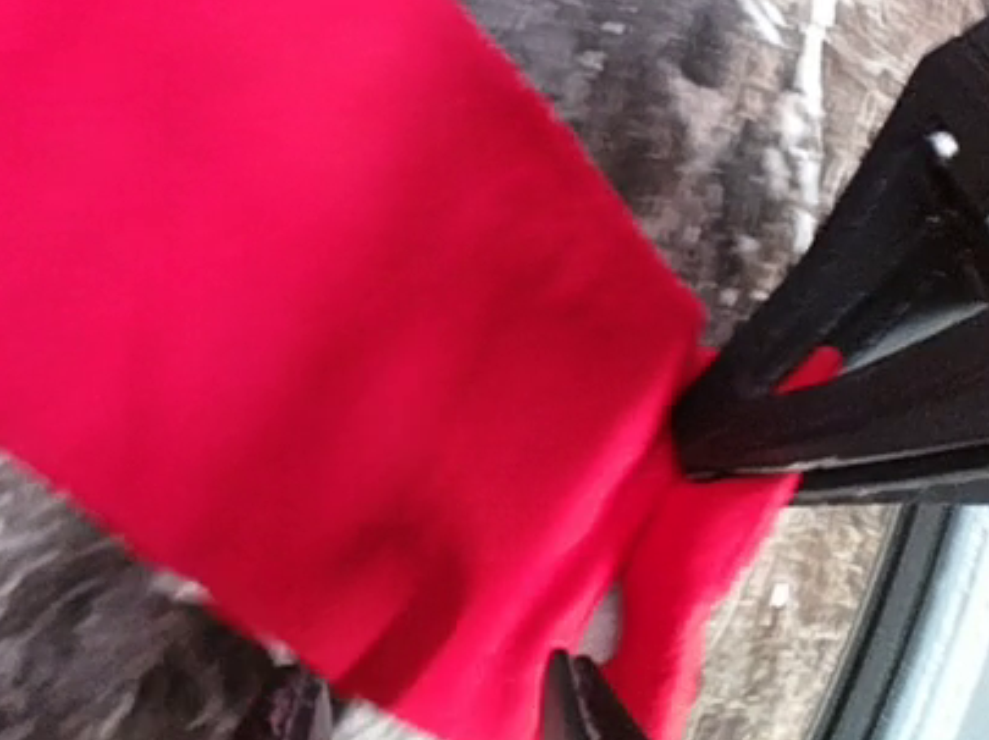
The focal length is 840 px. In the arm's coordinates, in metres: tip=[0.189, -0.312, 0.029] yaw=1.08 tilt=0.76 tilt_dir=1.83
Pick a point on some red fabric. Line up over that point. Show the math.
Red fabric: pixel (50, 67)
Where the gripper would land: (363, 647)
Gap right in the picture ≈ -0.041 m
Gap up in the picture ≈ 0.072 m
Picture right, in the arm's axes = (cos(yaw), sin(yaw)) = (cos(1.08), sin(1.08)) = (0.471, 0.882)
Picture up, in the arm's axes = (-sin(yaw), cos(yaw)) = (-0.882, 0.471)
Move = gap right × picture right + gap up × picture up = -0.041 × (0.471, 0.882) + 0.072 × (-0.882, 0.471) = (-0.083, -0.002) m
Goal = tip + move = (0.189, -0.312) + (-0.083, -0.002) = (0.106, -0.314) m
Distance to move = √((-0.083)² + (-0.002)²) = 0.083 m
Lined up to begin with (within 0.02 m)? 0.083 ≥ 0.02, so no
